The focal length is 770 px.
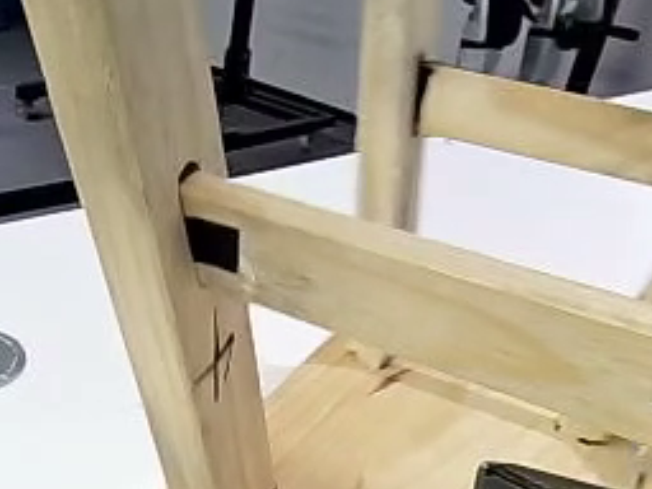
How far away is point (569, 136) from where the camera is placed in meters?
0.289

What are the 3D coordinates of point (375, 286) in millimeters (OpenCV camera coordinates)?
(10, 9, 169)

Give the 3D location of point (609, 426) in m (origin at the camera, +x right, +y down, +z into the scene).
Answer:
(0.056, 0.037, 0.158)

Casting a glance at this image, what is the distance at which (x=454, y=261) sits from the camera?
0.163 m

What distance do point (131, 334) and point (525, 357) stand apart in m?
0.095

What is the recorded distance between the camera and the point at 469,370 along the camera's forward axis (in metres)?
0.168

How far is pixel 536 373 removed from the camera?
0.161m

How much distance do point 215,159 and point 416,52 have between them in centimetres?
11.0

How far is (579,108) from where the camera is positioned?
0.288 metres

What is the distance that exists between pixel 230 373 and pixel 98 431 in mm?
130

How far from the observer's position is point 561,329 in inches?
6.11

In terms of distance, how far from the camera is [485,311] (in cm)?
16.1

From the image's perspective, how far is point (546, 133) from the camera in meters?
0.290

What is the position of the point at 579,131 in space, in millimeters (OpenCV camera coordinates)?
(84, -35, 289)

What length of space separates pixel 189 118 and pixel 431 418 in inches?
7.54

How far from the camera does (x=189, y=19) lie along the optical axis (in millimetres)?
173

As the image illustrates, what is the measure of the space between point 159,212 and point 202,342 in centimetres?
4.0
